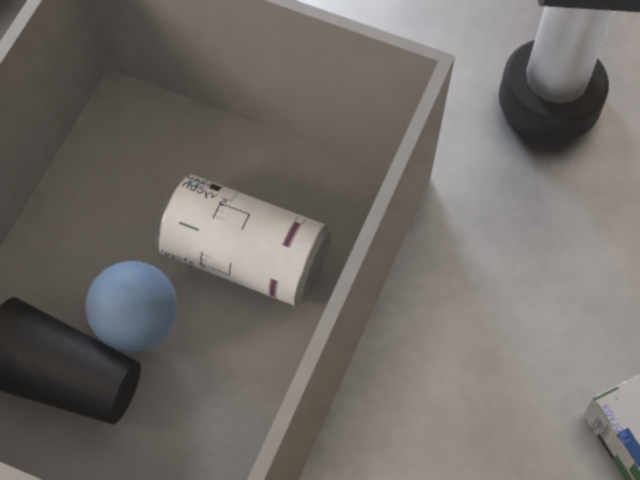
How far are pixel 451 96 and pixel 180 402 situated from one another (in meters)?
0.356

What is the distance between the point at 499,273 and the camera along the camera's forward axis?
1.049 metres

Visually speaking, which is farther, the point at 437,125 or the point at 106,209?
the point at 106,209

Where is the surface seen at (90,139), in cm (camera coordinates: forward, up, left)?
(109.4, 8.3, 19.0)

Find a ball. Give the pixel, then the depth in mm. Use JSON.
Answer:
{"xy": [131, 306], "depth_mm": 935}

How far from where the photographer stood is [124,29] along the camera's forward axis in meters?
1.066

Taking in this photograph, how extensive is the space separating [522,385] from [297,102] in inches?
11.19

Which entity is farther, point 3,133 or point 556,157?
point 556,157

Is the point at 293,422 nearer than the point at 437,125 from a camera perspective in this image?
Yes

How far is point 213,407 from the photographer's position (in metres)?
0.985

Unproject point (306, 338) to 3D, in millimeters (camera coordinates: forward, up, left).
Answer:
(1014, -76, 10)

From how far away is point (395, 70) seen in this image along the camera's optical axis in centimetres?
96.7

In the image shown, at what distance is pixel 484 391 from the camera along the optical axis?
1.001 meters

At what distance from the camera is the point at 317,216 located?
1.065 m

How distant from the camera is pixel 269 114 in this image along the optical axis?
1087mm

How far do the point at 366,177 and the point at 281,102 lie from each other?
9.3 centimetres

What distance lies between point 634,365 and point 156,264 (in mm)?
379

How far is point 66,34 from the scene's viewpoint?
101.7cm
